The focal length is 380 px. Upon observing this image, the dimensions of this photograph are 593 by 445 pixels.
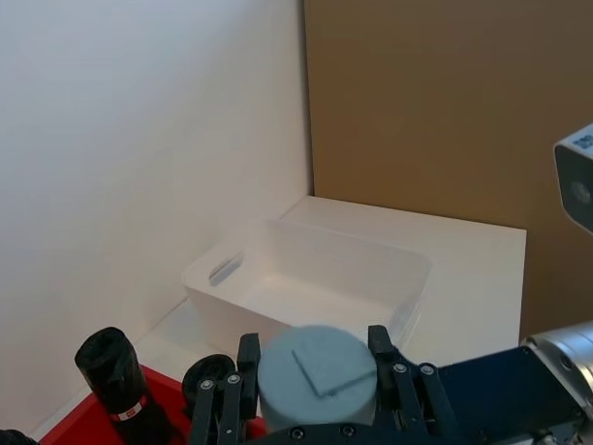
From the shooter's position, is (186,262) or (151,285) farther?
(186,262)

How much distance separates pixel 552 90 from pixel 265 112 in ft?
1.659

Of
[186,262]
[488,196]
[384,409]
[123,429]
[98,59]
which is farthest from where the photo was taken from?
[488,196]

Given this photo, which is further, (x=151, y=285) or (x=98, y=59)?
(x=151, y=285)

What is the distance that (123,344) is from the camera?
1.135 feet

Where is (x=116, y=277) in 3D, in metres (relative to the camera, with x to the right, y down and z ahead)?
(-0.244, 0.075, 0.519)

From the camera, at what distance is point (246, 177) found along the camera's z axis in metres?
0.740

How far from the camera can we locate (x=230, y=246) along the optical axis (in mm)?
594

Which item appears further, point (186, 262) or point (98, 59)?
point (186, 262)

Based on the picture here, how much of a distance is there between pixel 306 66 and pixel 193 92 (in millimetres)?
359

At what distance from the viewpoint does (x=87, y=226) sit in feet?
1.539

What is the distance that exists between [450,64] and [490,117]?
4.80 inches

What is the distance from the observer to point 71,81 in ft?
1.388

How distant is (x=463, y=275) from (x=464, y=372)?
1.582ft

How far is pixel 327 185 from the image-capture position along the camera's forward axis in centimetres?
92.4

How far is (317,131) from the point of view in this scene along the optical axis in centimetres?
87.5

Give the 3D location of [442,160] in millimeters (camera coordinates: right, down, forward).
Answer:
(294, -125, 765)

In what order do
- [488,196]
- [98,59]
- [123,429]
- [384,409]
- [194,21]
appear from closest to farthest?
[384,409] < [123,429] < [98,59] < [194,21] < [488,196]

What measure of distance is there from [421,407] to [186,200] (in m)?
0.524

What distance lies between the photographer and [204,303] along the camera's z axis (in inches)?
19.28

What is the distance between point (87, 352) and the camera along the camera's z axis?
0.337 metres

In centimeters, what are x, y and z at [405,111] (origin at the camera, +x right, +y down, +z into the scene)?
(21.8, -22.1, 75.7)

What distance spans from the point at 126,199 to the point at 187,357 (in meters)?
0.234
